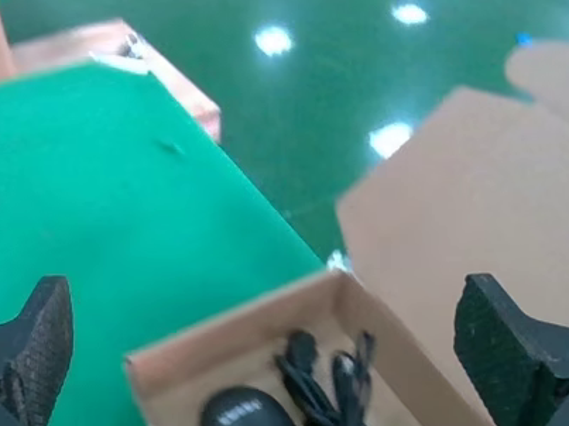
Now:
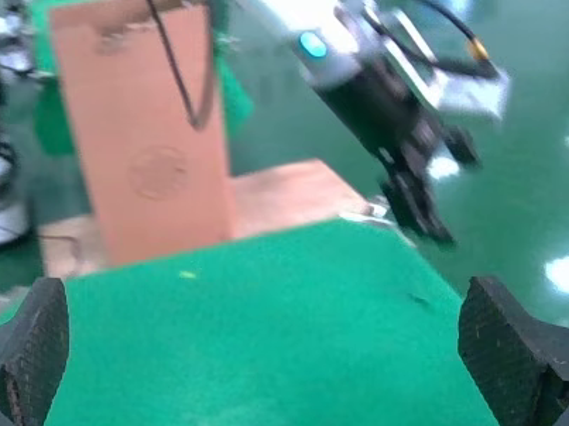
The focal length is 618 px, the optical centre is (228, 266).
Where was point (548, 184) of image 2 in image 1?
[358, 42]
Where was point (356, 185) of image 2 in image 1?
[163, 48]
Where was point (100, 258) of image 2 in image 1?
out of view
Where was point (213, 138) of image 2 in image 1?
out of view
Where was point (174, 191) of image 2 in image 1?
out of view
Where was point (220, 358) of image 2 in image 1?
out of view
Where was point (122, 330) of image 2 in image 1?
out of view
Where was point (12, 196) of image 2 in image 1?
out of view
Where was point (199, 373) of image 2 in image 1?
out of view
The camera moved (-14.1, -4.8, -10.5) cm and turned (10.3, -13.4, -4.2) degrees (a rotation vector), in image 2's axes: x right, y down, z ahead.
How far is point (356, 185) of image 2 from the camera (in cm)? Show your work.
Match in image 1: (163, 48)
Lens distortion: small
Without the rotation = (163, 48) rotated by (-10.3, 13.4, 4.2) degrees = (320, 167)
Disparity in x = 320 - 356 = -36 px
Pixels from centre = 320 - 228 = 92 px
Depth = (focal length * move right - pixels from centre * move ahead) / disparity = (618 * (-14.1) - 92 * (-10.5)) / (-36) = (-8713.8 - (-966)) / (-36) = -7747.8 / (-36) = 215.2 cm
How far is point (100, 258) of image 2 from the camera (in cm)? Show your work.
Match in image 1: out of view, so can't triangulate
Estimated depth ≈ 199.9 cm
